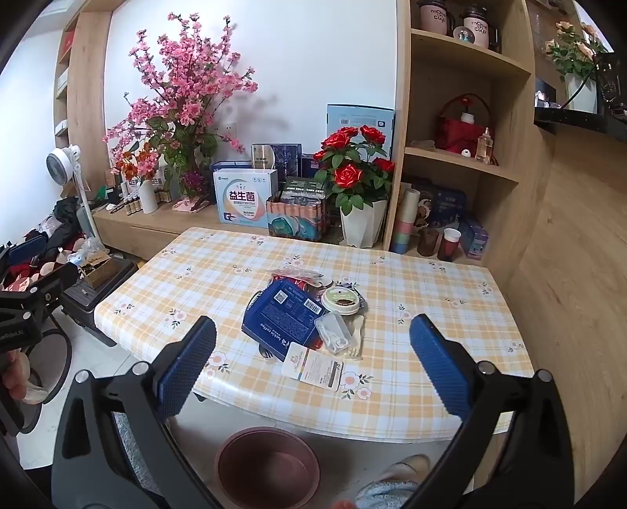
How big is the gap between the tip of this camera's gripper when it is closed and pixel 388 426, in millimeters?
357

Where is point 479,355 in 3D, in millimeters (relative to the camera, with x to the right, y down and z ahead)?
(384, 244, 427)

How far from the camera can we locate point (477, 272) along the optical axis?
702 millimetres

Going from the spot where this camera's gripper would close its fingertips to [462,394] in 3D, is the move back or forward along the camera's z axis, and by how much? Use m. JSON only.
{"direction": "back", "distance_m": 0.068}

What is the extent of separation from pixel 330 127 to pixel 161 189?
1.084 metres

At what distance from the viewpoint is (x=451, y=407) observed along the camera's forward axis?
66 mm

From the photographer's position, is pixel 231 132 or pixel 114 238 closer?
pixel 231 132

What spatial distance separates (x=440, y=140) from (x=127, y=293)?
3.970 ft

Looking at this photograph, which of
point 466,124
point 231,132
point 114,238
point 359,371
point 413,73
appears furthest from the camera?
point 114,238

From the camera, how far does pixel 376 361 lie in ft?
1.464

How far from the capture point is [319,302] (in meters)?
0.552

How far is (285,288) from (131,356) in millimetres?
1015

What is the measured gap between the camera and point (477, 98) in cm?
64.1

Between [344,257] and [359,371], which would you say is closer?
[359,371]

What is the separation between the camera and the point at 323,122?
97.2 centimetres

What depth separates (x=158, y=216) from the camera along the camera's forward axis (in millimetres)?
1139

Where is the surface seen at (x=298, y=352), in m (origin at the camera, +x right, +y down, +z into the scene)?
(-0.030, 0.191, 0.424)

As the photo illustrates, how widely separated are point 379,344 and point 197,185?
1.152 metres

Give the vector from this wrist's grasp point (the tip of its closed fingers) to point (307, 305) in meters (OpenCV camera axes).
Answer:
(-0.016, 0.079, 0.377)

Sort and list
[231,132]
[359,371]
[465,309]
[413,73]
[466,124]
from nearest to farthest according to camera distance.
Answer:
[359,371] < [465,309] < [466,124] < [413,73] < [231,132]

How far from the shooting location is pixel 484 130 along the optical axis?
2.080 feet

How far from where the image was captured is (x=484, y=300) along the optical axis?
58.5 cm

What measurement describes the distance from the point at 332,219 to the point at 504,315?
2.460 feet

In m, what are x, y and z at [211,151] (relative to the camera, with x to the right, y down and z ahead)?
(-0.558, -0.541, 1.151)

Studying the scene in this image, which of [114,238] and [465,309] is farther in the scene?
[114,238]

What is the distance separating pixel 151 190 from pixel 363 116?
118.9cm

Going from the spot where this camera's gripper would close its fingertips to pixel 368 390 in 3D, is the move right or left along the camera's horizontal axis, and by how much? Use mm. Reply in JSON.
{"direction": "right", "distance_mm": 100}
